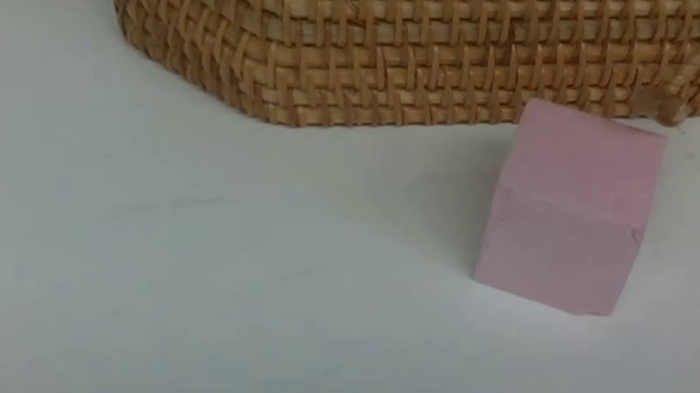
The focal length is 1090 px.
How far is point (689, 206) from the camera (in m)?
0.298
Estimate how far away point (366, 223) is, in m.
0.281
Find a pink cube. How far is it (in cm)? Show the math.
Location: (581, 165)
Endpoints: (542, 303), (598, 117)
Apparent span = √((598 − 542)² + (303 − 117)²) = 194 px
Real span ≈ 4.7 cm
Distance from the camera = focal length × real span / apparent span = 1090 × 4.7 / 194 = 26.4 cm
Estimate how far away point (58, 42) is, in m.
0.320
